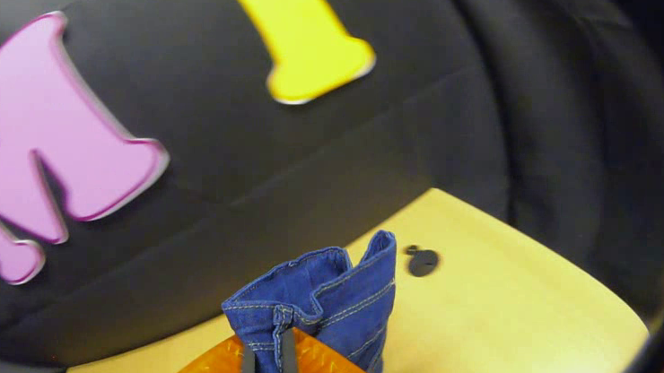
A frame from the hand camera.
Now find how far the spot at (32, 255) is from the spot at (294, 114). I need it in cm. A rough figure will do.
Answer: 44 centimetres.
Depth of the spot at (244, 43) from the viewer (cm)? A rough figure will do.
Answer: 28 centimetres.
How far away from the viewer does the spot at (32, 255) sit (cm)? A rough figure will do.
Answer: 23 centimetres.
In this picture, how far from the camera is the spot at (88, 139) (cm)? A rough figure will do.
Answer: 23 centimetres.
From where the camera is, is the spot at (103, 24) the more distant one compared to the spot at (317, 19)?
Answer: No.
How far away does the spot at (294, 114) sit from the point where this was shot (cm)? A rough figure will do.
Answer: 35 centimetres.
